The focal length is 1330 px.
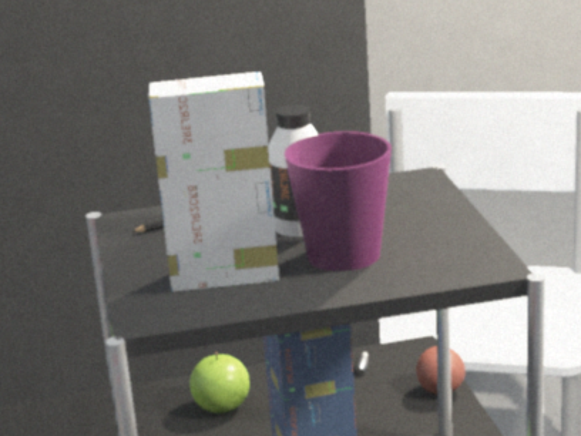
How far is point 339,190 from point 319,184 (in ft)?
0.06

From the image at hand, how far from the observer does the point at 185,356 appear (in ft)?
6.50

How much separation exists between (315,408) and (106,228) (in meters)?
0.26

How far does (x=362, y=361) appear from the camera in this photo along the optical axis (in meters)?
1.63

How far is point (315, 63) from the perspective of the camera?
6.083 feet

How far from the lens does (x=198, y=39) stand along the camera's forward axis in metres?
1.80

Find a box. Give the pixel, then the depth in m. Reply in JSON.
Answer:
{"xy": [215, 181], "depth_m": 1.084}

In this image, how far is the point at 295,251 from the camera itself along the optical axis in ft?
3.87

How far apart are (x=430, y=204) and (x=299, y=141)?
0.17 meters

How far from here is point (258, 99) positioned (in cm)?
106.0

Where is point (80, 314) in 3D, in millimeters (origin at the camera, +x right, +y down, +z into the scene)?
(-305, 140, 1919)

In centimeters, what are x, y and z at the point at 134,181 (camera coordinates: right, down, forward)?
(-21.9, -5.1, 186.0)

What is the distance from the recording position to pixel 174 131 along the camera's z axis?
106.4 centimetres

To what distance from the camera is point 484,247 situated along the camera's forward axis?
115.9cm
